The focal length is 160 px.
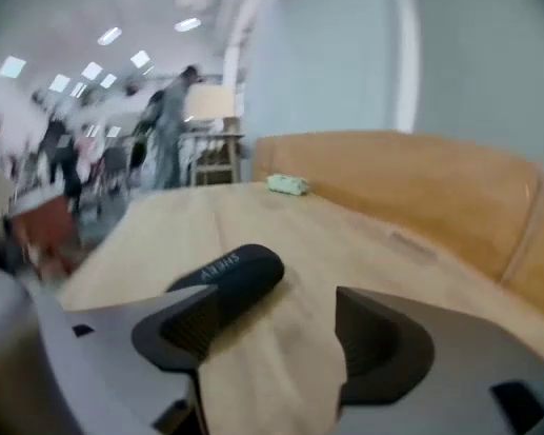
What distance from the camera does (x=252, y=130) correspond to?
1.552 metres

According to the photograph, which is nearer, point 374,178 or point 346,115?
point 374,178

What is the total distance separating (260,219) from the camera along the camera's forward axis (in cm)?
41.2

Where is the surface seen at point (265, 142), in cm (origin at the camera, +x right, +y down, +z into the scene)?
(-4.8, -55.9, 111.6)

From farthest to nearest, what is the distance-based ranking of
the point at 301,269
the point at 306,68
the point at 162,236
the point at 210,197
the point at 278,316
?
the point at 306,68, the point at 210,197, the point at 162,236, the point at 301,269, the point at 278,316

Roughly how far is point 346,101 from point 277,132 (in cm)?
62.7

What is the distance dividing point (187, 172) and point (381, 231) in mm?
2856

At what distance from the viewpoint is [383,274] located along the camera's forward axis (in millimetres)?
225

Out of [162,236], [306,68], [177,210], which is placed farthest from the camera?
[306,68]

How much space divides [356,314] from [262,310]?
14.8 centimetres

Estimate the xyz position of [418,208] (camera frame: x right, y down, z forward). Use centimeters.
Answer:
(35.2, -1.9, 30.1)

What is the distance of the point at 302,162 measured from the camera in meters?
0.723

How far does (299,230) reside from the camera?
1.194 feet

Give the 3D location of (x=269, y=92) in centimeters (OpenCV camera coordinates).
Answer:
(-2.0, -102.7, 109.1)

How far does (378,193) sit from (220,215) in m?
0.451

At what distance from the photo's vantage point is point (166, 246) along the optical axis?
29.4 centimetres

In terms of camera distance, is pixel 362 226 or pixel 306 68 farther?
pixel 306 68

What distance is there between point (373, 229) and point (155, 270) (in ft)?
1.568

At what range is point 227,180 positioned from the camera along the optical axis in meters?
2.362

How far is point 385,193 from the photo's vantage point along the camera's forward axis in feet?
1.241

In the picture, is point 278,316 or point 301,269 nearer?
point 278,316

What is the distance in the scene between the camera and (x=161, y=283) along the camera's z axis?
0.687ft

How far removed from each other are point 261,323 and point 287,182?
504 millimetres
